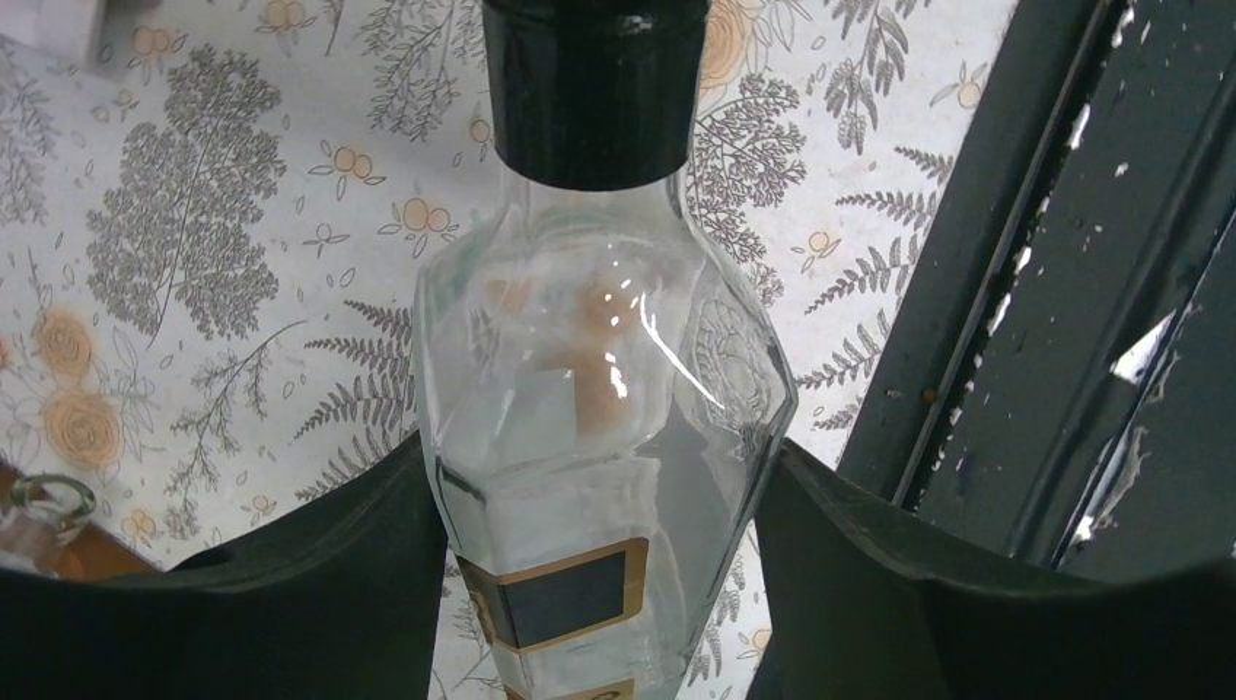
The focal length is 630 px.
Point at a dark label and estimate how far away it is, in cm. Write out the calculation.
Pixel: (547, 604)
Edge pixels: (477, 607), (643, 587)
Size in pixels = √((643 − 477)² + (607 − 587)²) = 167 px
Physical size ≈ 3.3 cm
Depth = focal length × physical size ÷ size in pixels = 630 × 3.3 ÷ 167 = 12.4 cm
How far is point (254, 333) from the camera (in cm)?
27.6
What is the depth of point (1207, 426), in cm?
23.7
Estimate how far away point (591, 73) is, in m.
0.07
